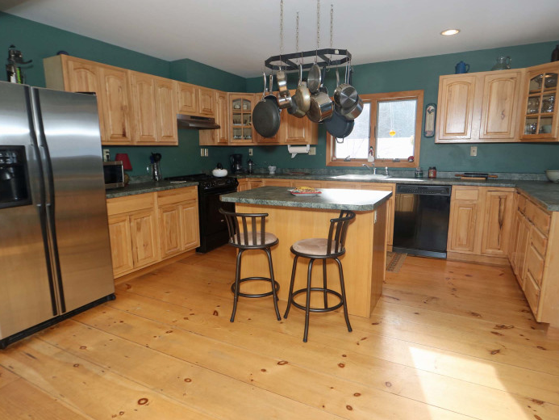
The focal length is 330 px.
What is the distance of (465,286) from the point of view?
3262 mm

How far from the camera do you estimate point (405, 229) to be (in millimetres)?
4189

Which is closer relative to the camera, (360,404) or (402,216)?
(360,404)

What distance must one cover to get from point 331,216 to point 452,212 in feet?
6.85

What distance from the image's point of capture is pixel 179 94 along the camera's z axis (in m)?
4.24

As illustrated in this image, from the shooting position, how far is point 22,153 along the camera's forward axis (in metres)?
2.31

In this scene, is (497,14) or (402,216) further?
(402,216)

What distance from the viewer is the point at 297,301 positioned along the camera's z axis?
9.44 ft

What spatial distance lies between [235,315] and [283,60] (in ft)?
6.94

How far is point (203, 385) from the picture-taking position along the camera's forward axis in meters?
1.92

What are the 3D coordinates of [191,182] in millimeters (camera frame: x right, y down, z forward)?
(-1103, -350, 4186)

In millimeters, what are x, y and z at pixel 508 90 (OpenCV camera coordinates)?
(2633, -1375, 3749)

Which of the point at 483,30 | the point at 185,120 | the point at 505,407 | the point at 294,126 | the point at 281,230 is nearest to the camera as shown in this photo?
the point at 505,407

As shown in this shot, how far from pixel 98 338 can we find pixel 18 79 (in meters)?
2.17

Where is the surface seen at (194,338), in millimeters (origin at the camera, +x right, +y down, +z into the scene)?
(-609, 928, 2397)

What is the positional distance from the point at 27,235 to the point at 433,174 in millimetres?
4426

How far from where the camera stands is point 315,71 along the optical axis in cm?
273

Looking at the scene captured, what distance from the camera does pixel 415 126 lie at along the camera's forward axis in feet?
15.1

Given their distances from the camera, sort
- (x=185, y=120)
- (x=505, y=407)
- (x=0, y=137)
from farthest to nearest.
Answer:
(x=185, y=120) → (x=0, y=137) → (x=505, y=407)

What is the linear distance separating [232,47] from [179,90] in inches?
34.0

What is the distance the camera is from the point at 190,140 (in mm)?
4913

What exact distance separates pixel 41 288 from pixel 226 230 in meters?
2.51

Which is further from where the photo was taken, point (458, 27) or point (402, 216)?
point (402, 216)
